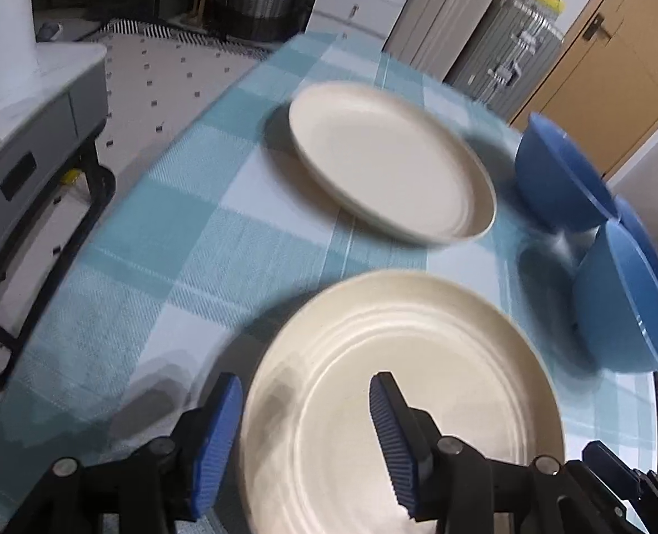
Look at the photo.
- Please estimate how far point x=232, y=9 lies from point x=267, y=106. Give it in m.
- Around 1.413 meters.
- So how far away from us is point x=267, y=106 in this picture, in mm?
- I'd estimate 281 millimeters.
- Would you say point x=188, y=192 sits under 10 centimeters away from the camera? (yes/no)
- no
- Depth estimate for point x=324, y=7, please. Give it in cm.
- Somewhere near 112.5 centimeters.
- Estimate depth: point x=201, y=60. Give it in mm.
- The depth is 1087 millimeters.
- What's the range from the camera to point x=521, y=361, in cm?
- I'd say 18.7 centimeters.
